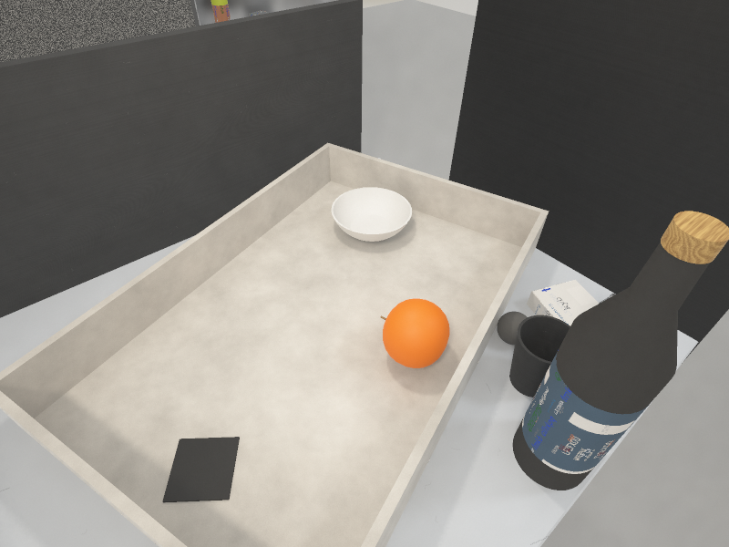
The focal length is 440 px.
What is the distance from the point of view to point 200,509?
0.422m

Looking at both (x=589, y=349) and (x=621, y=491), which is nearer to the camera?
(x=589, y=349)

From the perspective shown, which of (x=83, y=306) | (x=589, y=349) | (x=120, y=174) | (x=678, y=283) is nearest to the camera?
(x=678, y=283)

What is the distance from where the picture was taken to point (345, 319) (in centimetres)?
59.6

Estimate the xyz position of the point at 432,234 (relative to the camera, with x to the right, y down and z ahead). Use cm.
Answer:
(11.2, -6.4, 73.2)

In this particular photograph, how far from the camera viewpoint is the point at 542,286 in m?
0.651

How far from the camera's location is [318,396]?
20.13 inches

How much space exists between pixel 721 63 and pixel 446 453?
2.235ft

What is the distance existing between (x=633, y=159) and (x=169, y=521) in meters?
0.882

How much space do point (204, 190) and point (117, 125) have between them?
17.6cm

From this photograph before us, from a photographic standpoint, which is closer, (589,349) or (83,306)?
(589,349)

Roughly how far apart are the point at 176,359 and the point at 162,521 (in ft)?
0.612

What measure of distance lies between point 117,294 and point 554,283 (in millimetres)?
590

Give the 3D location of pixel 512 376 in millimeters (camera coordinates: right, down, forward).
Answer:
(175, 122, 522)

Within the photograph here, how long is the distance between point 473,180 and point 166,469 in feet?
3.005

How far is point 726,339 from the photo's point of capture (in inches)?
68.60

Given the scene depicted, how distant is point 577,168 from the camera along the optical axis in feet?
2.896

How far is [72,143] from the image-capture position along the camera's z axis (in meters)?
0.603

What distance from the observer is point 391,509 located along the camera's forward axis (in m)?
0.357

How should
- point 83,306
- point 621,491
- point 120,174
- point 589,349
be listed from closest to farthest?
1. point 589,349
2. point 83,306
3. point 120,174
4. point 621,491

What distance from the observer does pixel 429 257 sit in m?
0.690

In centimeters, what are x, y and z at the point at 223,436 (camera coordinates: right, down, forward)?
(-15.1, 17.4, 47.5)

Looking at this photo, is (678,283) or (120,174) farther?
(120,174)
